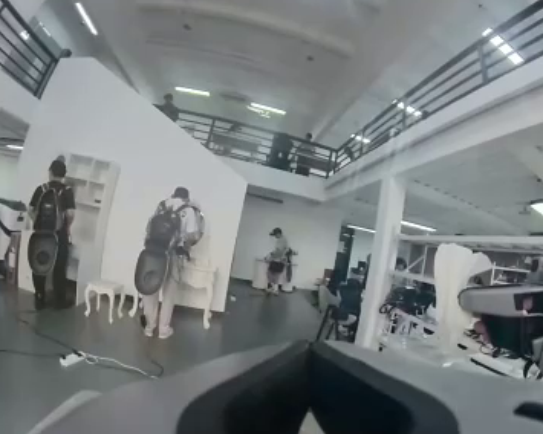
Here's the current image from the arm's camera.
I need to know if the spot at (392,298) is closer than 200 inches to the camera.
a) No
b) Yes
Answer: b
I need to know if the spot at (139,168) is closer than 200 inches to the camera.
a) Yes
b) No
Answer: a
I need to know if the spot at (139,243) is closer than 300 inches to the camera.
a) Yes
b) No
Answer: a
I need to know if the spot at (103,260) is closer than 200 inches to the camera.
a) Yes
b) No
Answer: a
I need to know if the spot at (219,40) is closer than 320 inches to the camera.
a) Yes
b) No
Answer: a
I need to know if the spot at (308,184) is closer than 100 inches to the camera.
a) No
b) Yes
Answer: a
